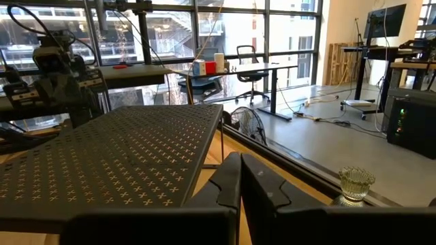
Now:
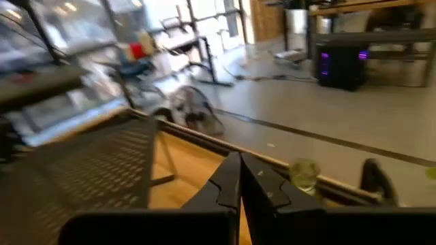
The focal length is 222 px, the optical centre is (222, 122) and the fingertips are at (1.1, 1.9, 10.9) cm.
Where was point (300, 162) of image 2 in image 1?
[348, 171]
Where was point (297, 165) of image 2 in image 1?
[344, 172]
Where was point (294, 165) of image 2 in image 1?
[342, 173]
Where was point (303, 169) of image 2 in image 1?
[351, 176]
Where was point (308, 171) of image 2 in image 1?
[358, 178]
